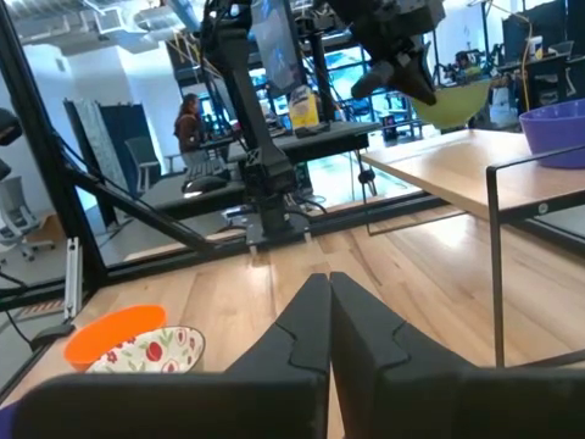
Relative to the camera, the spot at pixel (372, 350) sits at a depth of 67 millimeters.
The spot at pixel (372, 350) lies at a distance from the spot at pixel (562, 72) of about 4321 millimeters.
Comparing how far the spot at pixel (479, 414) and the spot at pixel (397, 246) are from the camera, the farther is the spot at pixel (397, 246).
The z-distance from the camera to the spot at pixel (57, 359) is 531 millimeters.
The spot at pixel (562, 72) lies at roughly 3463 millimeters from the camera.
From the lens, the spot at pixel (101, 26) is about 3943 millimeters away.
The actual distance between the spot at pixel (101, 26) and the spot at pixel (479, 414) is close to 4747 millimeters.
